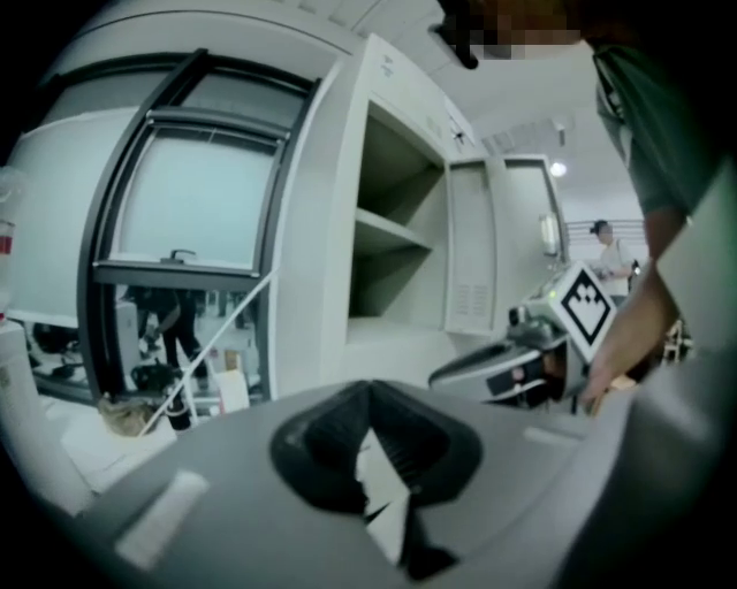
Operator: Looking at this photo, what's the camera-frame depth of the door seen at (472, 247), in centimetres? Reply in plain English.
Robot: The door seen at (472, 247) is at a depth of 33.6 centimetres.
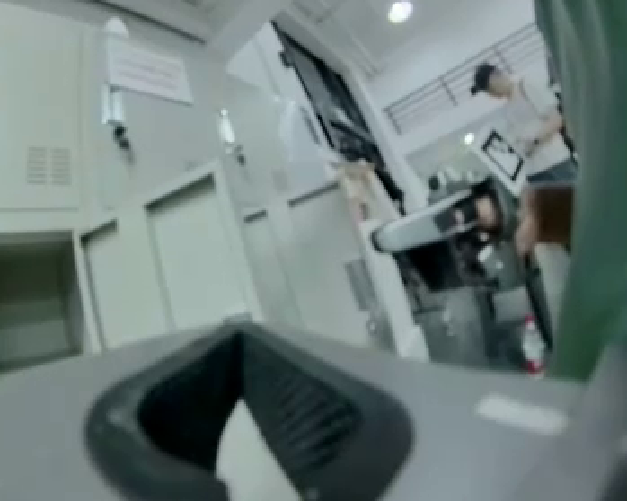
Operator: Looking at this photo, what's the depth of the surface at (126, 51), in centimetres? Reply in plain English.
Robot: The surface at (126, 51) is at a depth of 38.5 centimetres.
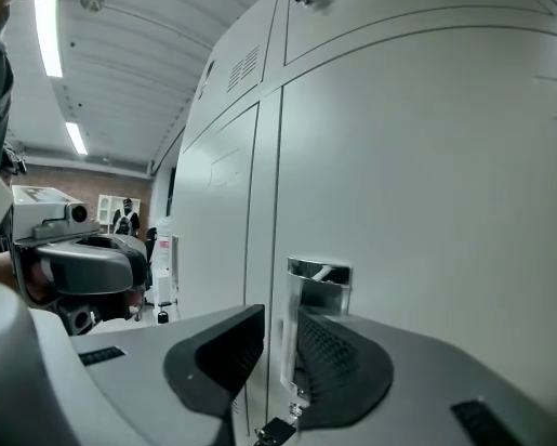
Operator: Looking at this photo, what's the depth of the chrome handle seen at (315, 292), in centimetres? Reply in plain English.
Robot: The chrome handle seen at (315, 292) is at a depth of 10.1 centimetres.
